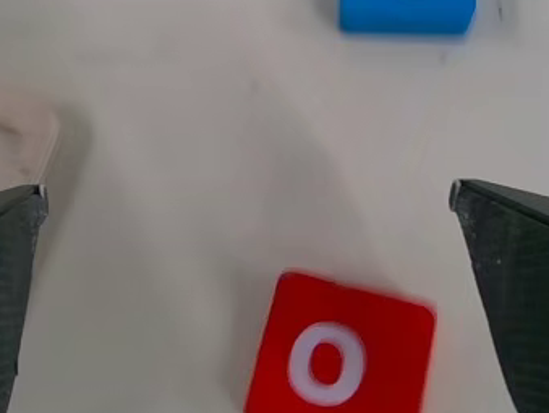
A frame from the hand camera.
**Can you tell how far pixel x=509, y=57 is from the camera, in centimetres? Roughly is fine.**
Approximately 16 centimetres.

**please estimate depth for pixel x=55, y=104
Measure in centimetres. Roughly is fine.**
The camera is 17 centimetres from pixel x=55, y=104.

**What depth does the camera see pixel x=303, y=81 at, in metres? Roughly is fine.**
The camera is 0.16 metres from pixel x=303, y=81.

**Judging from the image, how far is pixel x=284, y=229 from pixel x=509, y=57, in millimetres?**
That's roughly 68 millimetres.

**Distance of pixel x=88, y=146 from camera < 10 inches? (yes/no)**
yes

